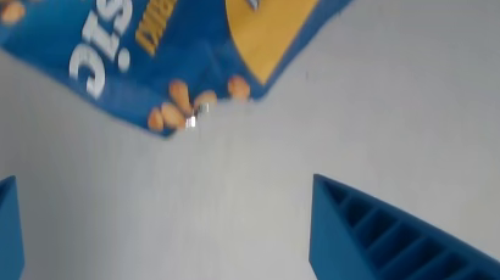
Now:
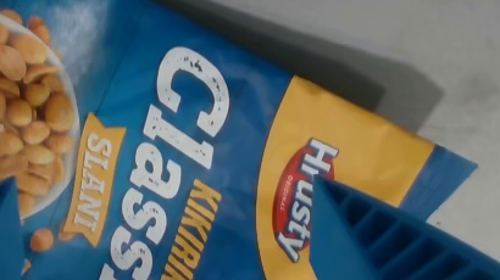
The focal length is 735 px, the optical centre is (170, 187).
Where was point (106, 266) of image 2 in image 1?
[92, 12]
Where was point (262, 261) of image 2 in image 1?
[227, 9]
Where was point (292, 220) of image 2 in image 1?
out of view
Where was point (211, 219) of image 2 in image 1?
out of view
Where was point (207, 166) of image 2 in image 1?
out of view
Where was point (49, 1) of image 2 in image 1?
out of view
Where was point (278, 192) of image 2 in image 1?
out of view
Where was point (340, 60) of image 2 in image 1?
out of view
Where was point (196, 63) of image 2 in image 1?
out of view
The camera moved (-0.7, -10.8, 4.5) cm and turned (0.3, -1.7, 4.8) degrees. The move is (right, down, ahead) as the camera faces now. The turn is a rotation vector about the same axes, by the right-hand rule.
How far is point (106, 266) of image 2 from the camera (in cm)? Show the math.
In image 1: (92, 12)
Lens distortion: small
Corrected for the turn = (92, 12) rotated by (-0.3, 1.7, -4.8) degrees = (100, 23)
Parallax in y = 23 - 266 = -243 px
Pixels from centre = 23 - 187 = -164 px
Depth = (focal length * move down - pixels from centre * move ahead) / parallax = (735 * (-10.8) - (-164) * 4.5) / (-243) = (-7938 - (-738)) / (-243) = -7200 / (-243) = 29.6 cm
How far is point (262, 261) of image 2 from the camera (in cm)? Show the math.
In image 1: (227, 9)
Lens distortion: small
Corrected for the turn = (227, 9) rotated by (-0.3, 1.7, -4.8) degrees = (234, 8)
Parallax in y = 8 - 261 = -253 px
Pixels from centre = 8 - 187 = -179 px
Depth = (focal length * move down - pixels from centre * move ahead) / parallax = (735 * (-10.8) - (-179) * 4.5) / (-253) = (-7938 - (-805.5)) / (-253) = -7132.5 / (-253) = 28.2 cm
